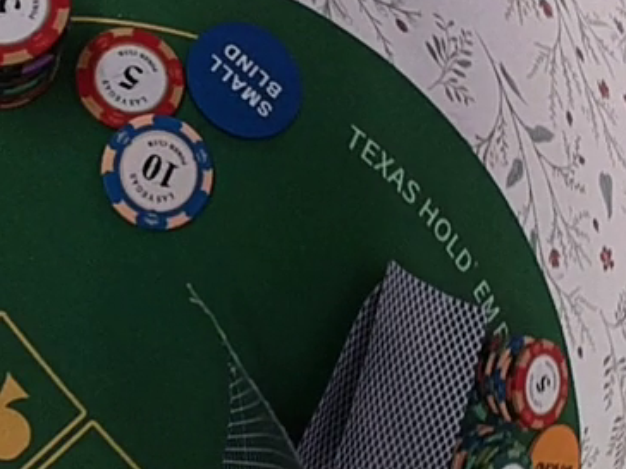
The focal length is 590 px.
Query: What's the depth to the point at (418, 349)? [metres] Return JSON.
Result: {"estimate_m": 0.239}
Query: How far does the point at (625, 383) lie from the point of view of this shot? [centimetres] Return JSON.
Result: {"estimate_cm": 33.7}
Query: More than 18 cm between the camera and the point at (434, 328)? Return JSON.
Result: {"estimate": true}
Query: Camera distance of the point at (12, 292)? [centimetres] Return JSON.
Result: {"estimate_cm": 16.5}
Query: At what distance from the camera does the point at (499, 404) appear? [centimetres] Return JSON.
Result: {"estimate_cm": 23.8}
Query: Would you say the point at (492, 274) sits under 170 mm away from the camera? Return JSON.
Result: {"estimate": false}
